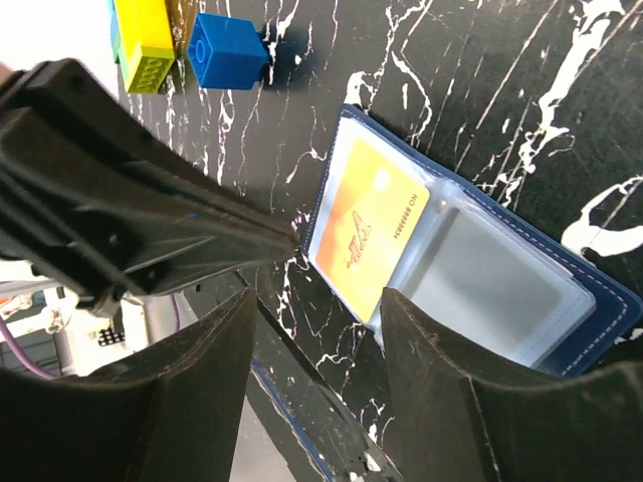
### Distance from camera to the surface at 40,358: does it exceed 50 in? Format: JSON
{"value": true}

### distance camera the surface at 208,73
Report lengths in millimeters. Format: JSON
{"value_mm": 250}

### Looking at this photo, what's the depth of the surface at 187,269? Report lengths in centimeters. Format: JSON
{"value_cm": 20.1}

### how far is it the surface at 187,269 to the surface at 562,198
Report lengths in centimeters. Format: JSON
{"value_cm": 16.8}

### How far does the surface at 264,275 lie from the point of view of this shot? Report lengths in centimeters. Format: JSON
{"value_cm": 33.2}

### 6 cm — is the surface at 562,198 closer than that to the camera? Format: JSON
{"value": false}

